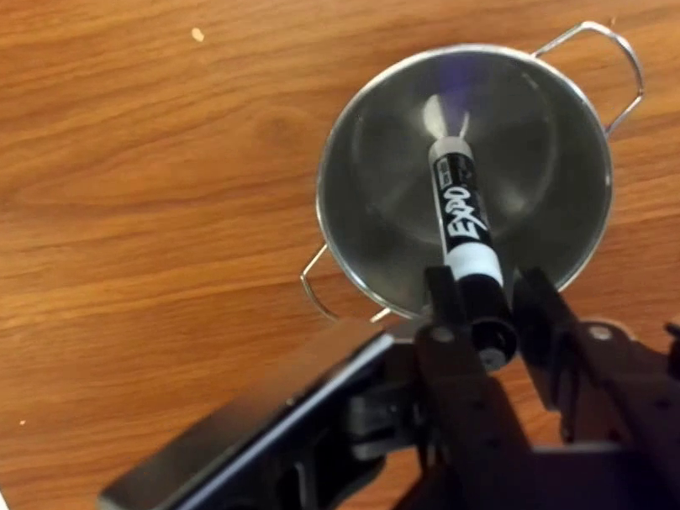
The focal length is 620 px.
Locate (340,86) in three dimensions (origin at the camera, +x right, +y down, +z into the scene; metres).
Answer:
(0.001, -0.072, 0.263)

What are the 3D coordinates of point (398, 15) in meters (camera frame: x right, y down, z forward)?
(0.024, -0.098, 0.249)

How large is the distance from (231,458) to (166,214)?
0.219 meters

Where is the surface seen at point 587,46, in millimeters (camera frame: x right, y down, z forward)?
(101, -85, 243)

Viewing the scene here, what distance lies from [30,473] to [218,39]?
0.877 feet

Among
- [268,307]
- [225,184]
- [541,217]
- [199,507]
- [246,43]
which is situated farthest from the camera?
[268,307]

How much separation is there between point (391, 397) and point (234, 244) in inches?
7.48

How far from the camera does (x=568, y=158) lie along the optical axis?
22.1 cm

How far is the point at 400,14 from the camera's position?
0.249 meters

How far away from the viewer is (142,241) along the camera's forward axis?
302 mm

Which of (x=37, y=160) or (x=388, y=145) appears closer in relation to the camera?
(x=388, y=145)

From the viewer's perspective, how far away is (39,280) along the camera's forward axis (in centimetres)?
31.8

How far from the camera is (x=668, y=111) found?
247 mm

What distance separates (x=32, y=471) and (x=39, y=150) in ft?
0.616

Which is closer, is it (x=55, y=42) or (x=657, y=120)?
(x=657, y=120)

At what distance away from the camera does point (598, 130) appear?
7.30 inches

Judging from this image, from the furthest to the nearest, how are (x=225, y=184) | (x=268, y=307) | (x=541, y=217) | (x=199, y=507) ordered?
(x=268, y=307) → (x=225, y=184) → (x=541, y=217) → (x=199, y=507)

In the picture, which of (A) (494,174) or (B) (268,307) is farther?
(B) (268,307)

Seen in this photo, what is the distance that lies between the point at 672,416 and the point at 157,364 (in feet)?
0.920

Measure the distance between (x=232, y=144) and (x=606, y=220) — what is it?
0.163 meters

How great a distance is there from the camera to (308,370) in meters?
0.114

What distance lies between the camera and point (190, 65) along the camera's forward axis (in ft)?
0.882

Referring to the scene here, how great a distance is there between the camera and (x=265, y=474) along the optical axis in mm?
96
